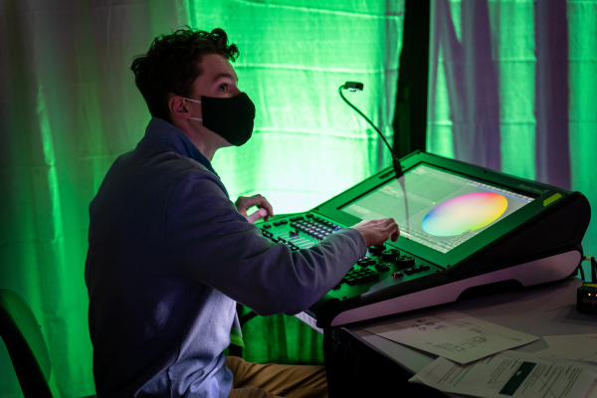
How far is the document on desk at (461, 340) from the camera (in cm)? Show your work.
Edges: (365, 329), (537, 339)
True size ≈ 33.4 cm
Size in pixels = √((537 - 365)² + (339 - 329)²) = 172 px
Focal length ≈ 480 px
Depth = focal length × true size / size in pixels = 480 × 33.4 / 172 = 93.2 cm
